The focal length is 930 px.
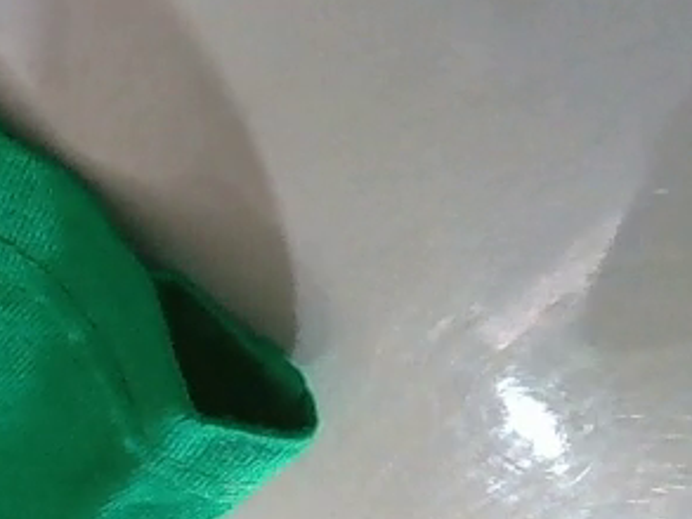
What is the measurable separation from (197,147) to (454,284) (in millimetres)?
31

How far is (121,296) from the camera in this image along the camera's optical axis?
100 millimetres

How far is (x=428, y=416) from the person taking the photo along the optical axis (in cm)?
11.3

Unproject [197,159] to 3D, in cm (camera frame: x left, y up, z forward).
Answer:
(1.6, 1.1, 9.7)

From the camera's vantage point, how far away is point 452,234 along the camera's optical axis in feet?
0.315

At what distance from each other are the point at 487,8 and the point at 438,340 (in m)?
0.039

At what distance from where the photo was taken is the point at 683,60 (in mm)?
79

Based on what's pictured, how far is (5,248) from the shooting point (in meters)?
0.103

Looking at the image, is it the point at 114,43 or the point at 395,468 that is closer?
the point at 114,43

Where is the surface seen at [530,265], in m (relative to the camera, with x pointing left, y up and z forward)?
(-0.018, -0.001, 0.096)

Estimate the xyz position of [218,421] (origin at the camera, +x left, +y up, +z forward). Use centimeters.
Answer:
(1.4, -1.8, 10.1)

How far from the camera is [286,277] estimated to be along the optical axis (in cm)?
10.5

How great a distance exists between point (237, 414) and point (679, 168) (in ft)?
0.181

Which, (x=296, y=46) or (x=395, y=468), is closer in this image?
(x=296, y=46)

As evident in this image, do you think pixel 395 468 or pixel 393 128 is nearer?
pixel 393 128

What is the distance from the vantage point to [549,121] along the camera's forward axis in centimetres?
8.6

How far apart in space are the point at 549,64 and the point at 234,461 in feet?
0.179

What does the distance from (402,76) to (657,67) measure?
22mm

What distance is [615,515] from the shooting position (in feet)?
0.381

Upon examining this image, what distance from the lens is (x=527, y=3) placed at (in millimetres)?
79
